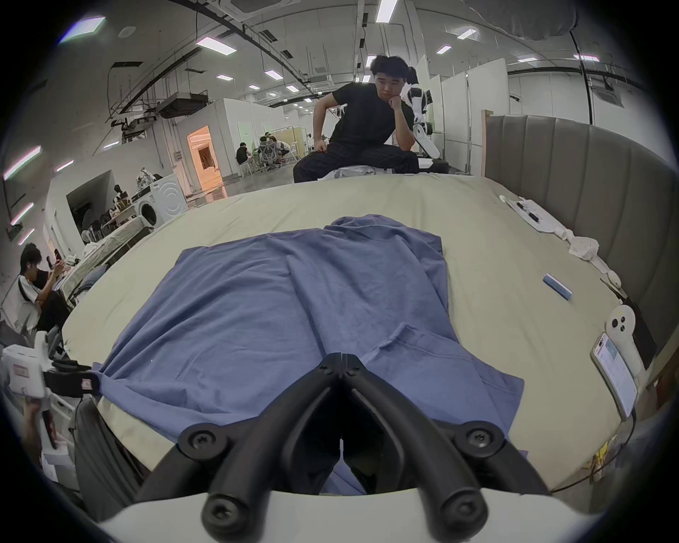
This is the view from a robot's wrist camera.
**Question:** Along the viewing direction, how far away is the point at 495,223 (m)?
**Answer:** ~0.391 meters

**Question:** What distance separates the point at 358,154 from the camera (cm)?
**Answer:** ~121.6 centimeters

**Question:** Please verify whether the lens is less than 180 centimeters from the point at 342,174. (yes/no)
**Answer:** Yes

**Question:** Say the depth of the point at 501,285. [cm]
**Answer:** ~24.2 centimeters

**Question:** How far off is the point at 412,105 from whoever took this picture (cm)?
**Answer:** ~162.7 centimeters

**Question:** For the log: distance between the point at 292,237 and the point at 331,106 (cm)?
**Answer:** ~113.6 centimeters

